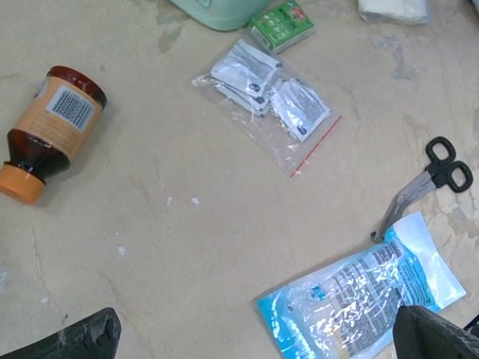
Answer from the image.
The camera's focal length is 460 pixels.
1. Depth reading at the sachet bag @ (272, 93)? Reply in plain English.
In camera coordinates, the sachet bag has a depth of 413 millimetres.
2. what's the forward distance to the blue packet from the fingertips along the approach axis
Reply in plain English.
Ignoring sideways offset, the blue packet is ahead of the fingertips along the gripper's pointing direction by 139 millimetres.
3. How far in front of the end effector tip, along its axis, is the brown bottle? Reply in plain English.
For the fingertips to be even with the brown bottle, the arm must advance 190 millimetres.
4. How far to the side of the end effector does the scissors lie? Reply in plain English.
The lateral move that lines the hand up with the scissors is 146 millimetres to the right.
5. Looking at the image, how far left or right of the fingertips is the blue packet? Reply in plain English.
Centering the tool tip on the blue packet calls for a sideways translation of 72 millimetres to the right.
6. Does the brown bottle lie on the left-hand or right-hand side of the gripper? Reply in plain English.
The brown bottle is positioned to the gripper's left.
7. Is the pointing axis of your fingers within 40 millimetres of the sachet bag? (Y/N)
N
